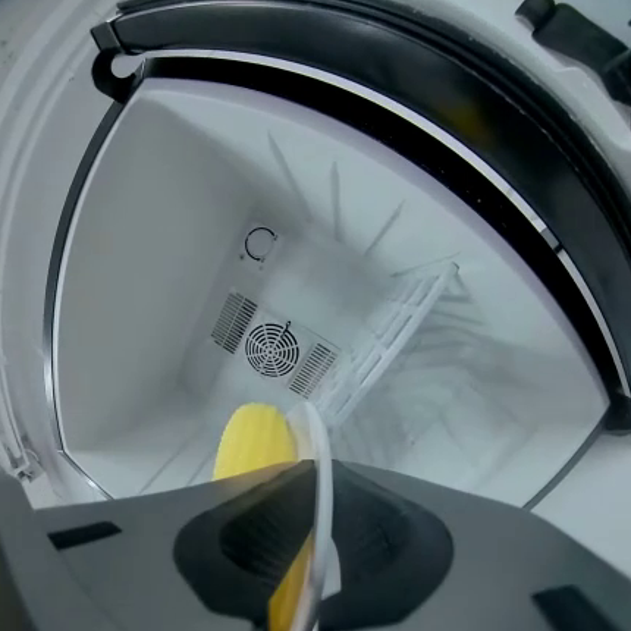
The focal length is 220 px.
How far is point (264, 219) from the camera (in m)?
0.272
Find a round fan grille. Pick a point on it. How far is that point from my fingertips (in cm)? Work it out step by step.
Where the fingertips would meet: at (307, 454), depth ≈ 10.7 cm
Round fan grille: at (273, 352), depth ≈ 32.1 cm
Forward = object depth − fingertip depth = 32.1 − 10.7 = 21.4 cm
Right of the fingertips ≈ -6.2 cm
Down from the fingertips ≈ -4.9 cm
Straight-line distance = √(forward² + right² + down²) = √(21.4² + (-6.2)² + (-4.9)²) = 22.8 cm
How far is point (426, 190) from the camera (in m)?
0.080
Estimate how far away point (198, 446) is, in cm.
30.0
